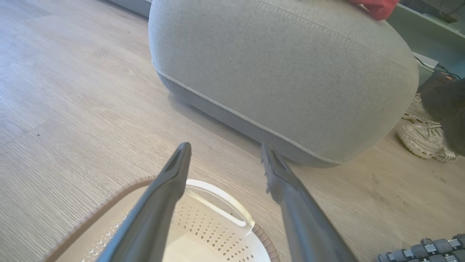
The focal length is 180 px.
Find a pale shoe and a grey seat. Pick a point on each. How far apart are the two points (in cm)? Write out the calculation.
Pale shoe: at (424, 138), depth ≈ 71.0 cm
Grey seat: at (283, 72), depth ≈ 33.8 cm
Gap in the image plane ≈ 73.6 cm
Depth gap = 71.0 - 33.8 = 37.2 cm
Distance = √(gap in the image plane² + depth gap²) = √(73.6² + 37.2²) = 82.5 cm
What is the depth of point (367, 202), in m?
0.506
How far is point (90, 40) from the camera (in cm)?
70.5
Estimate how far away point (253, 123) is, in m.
0.434
